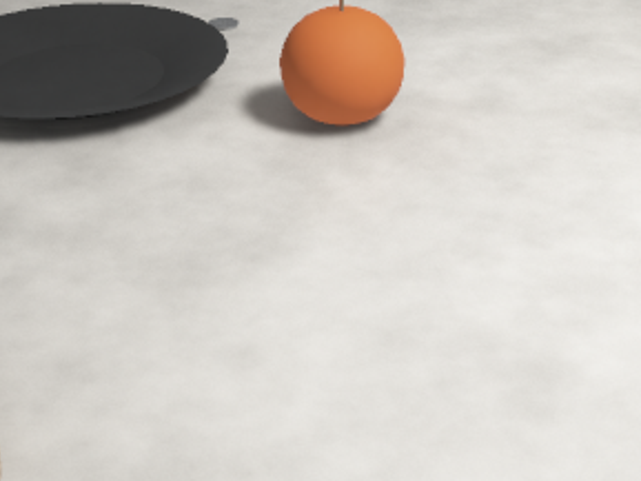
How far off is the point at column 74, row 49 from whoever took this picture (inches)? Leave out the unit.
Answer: 30.1
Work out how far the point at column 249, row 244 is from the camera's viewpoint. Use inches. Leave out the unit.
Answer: 21.9
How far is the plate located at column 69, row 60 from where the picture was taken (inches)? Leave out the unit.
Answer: 29.5
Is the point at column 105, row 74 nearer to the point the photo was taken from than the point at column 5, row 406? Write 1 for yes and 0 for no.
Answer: 0
